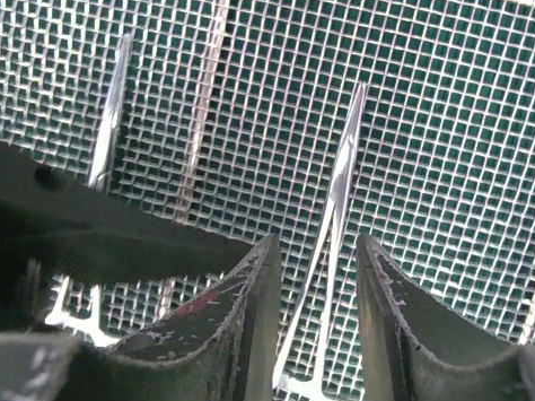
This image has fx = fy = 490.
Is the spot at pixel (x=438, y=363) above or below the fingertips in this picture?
The spot at pixel (x=438, y=363) appears below the fingertips in the picture.

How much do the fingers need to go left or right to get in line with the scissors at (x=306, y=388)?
0.7 cm left, roughly.

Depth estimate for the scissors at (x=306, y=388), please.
Roughly 21.3 cm from the viewpoint.

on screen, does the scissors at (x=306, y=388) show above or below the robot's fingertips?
In the camera image, the scissors at (x=306, y=388) is below the robot's fingertips.

